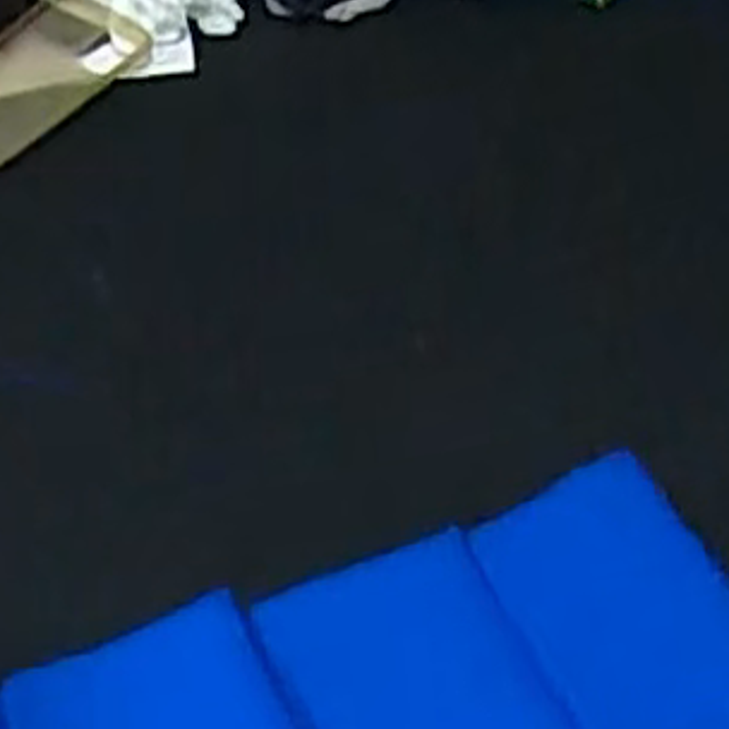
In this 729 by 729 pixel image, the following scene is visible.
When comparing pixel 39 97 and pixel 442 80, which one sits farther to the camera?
pixel 442 80

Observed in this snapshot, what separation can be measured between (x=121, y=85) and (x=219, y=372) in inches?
8.42

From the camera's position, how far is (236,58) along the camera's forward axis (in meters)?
1.051

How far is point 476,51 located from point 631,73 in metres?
0.107

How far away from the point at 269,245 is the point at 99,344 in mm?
132

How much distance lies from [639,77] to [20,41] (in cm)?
41.7

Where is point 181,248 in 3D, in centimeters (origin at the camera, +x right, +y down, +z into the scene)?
(-11.7, -7.4, 101.7)

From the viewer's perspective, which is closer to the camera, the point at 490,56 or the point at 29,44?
the point at 29,44

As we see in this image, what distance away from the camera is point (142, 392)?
1096 mm

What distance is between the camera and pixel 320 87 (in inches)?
41.32

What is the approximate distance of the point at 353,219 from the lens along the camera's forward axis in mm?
1030

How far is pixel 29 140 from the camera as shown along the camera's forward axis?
0.917 m

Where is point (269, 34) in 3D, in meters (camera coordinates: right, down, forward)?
(-0.062, -0.217, 1.046)

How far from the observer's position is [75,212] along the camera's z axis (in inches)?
37.55

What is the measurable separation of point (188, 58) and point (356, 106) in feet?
0.392

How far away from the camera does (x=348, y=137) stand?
1.034 meters

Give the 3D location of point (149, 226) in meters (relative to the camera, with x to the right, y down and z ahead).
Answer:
(-0.136, -0.088, 1.009)

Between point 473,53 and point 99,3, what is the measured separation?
0.831 feet

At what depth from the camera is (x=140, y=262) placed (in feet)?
3.341

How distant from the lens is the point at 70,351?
1.045 m
